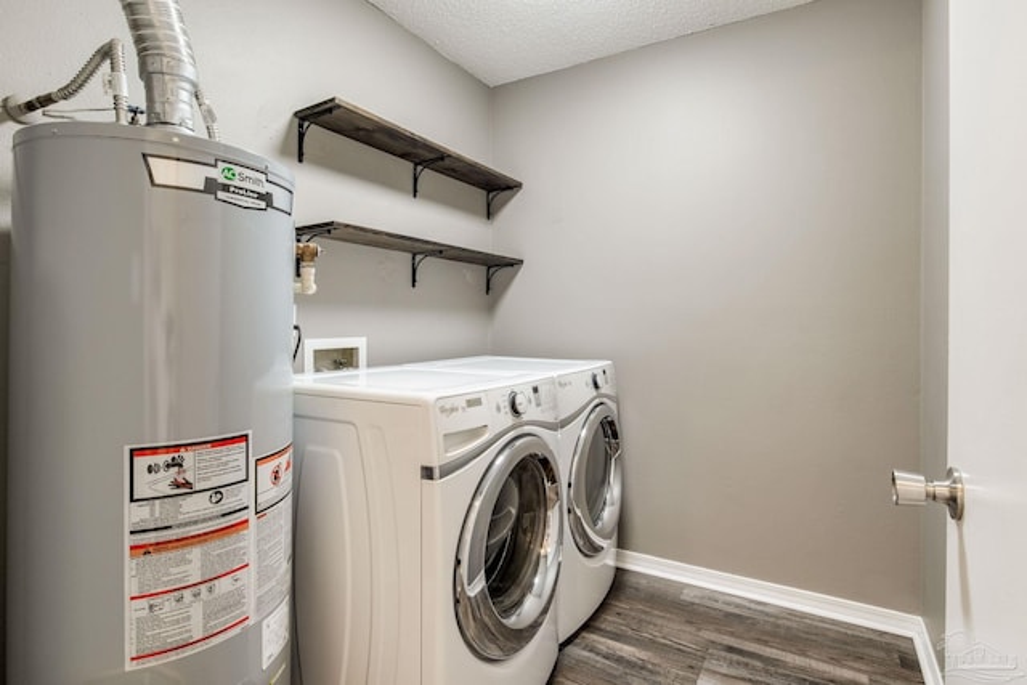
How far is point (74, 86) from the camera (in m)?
1.063
